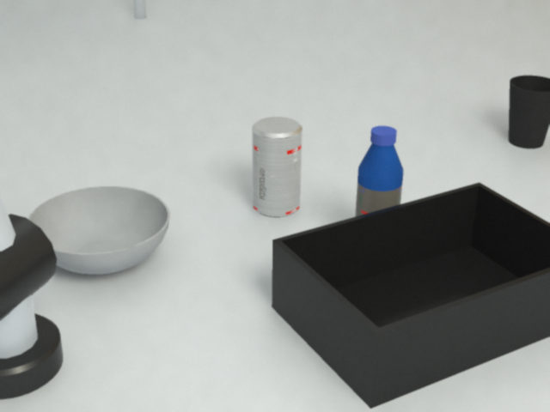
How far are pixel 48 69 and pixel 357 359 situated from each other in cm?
107.2

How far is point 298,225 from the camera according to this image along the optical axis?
1122mm

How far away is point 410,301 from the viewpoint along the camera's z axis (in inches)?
37.94

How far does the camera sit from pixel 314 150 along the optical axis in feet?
4.376

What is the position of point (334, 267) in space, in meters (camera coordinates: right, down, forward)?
(0.068, 0.070, 0.970)

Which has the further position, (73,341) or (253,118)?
(253,118)

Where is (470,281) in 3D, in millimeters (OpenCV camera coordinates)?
(231, 89, 1003)

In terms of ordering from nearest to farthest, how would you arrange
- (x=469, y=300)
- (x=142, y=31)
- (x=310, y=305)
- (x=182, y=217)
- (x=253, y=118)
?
(x=469, y=300) < (x=310, y=305) < (x=182, y=217) < (x=253, y=118) < (x=142, y=31)

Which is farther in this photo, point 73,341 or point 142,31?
point 142,31

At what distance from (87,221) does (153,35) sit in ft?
2.847

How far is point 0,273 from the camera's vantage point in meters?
0.760

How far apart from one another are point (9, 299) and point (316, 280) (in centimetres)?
29.3

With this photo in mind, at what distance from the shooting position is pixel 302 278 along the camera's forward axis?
874mm

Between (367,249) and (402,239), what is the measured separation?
0.051m

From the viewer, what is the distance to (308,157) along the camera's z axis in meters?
1.311

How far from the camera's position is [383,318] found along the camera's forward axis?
0.934 meters

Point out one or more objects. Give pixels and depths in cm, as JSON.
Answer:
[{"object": "cup", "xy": [528, 111], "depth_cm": 131.3}, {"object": "bin", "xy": [414, 279], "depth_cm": 100.5}]

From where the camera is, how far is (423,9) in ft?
6.833
